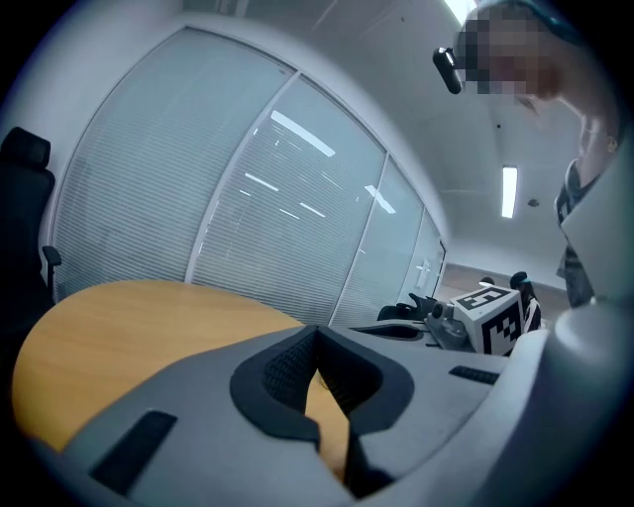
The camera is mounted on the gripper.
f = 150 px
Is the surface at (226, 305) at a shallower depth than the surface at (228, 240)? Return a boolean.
True
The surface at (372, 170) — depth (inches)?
46.7 inches
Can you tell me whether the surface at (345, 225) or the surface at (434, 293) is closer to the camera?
The surface at (345, 225)
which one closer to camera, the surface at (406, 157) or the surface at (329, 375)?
The surface at (329, 375)
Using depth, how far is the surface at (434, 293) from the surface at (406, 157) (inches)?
113.3 inches
